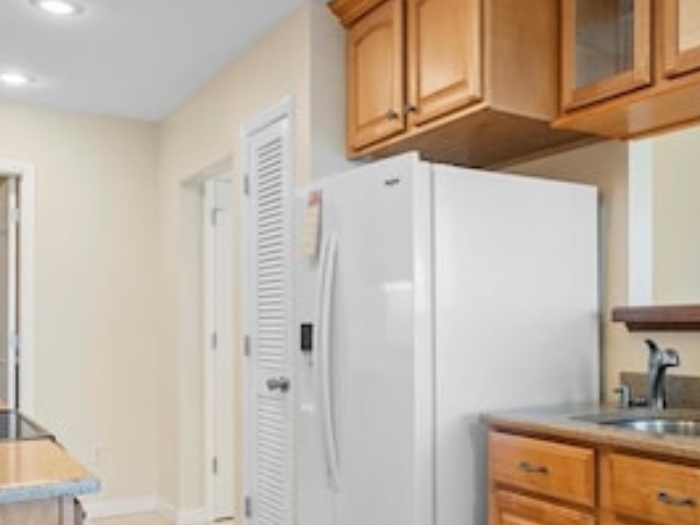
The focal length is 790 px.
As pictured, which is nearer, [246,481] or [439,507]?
[439,507]

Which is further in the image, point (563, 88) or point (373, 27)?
point (373, 27)

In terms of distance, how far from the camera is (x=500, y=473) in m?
2.31

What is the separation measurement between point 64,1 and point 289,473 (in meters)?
2.13

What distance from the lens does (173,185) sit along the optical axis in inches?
202

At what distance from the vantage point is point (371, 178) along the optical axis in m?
2.66

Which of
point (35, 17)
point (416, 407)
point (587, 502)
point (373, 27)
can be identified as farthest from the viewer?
point (35, 17)

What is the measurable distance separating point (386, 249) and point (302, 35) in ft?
4.26

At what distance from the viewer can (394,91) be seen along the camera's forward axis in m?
2.94

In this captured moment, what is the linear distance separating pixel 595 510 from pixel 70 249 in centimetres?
402

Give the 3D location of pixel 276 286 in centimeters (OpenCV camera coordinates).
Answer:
(-29, 11, 353)

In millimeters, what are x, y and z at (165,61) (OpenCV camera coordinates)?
(-880, -991, 4244)

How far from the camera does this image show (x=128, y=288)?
5.32 m

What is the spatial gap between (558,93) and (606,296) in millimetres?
724

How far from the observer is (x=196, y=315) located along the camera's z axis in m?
5.07

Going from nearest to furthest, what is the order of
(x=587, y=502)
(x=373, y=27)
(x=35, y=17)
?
(x=587, y=502) < (x=373, y=27) < (x=35, y=17)

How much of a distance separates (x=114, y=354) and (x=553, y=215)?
3.47 metres

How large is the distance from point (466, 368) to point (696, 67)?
1.11 metres

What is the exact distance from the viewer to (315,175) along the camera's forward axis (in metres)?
3.27

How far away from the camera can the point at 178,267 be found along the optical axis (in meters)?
5.05

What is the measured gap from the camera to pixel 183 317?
5.05m

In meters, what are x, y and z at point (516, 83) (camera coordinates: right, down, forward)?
(0.53, -0.56, 2.47)
